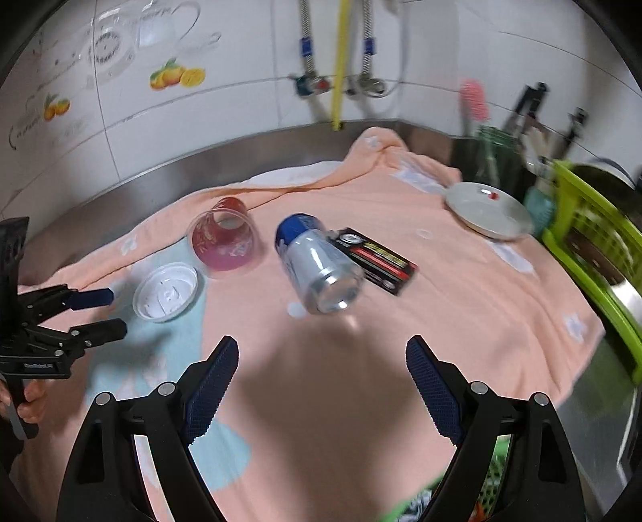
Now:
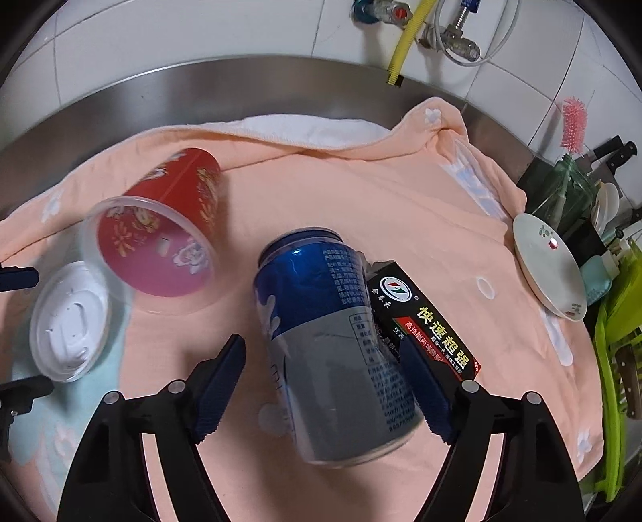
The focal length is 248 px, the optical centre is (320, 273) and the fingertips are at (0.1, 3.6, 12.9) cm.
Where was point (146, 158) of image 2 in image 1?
[193, 211]
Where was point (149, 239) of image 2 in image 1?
[213, 247]
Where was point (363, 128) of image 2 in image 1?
[326, 165]
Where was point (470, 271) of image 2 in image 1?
[411, 227]
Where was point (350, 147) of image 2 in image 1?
[319, 179]
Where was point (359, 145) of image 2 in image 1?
[324, 176]
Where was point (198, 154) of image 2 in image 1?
[234, 199]
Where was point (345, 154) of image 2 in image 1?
[317, 185]
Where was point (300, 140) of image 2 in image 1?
[286, 183]
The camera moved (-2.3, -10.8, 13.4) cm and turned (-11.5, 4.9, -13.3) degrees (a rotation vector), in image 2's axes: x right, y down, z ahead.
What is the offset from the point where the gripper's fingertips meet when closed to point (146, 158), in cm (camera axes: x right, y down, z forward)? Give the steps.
Match in image 1: (193, 211)
Lens distortion: too large to triangulate
Depth ≈ 19.3 cm
Right of the camera ≈ -18.4 cm
Down from the camera ≈ -12.2 cm
Offset = (right, down, depth) - fingertips = (-18.4, -12.2, 19.3) - (0.1, 3.6, 12.9) = (-18.5, -15.8, 6.4) cm
If I closed now, would that point be between the fingertips? no
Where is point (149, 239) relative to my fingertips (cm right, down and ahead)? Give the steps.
Match in image 1: (213, 247)
Lens distortion: significant, but it mostly cancels in the depth
Without the rotation = (213, 247) rotated by (11.5, -4.9, 13.3) degrees = (196, 164)
Parallax in y = 164 - 239 = -75 px
Pixels from centre = 164 - 273 = -109 px
Depth = (focal length · move down - pixels from centre · move ahead) / parallax = (248 · (-10.8) - (-109) · 13.4) / (-75) = (-2678.4 - (-1460.6)) / (-75) = -1217.8 / (-75) = 16.2 cm
Right of the camera ≈ -13.6 cm
Down from the camera ≈ -2.7 cm
Offset = (right, down, depth) - fingertips = (-13.6, -2.7, 16.2) - (0.1, 3.6, 12.9) = (-13.7, -6.3, 3.3) cm
If I closed now, would that point be between the fingertips? no
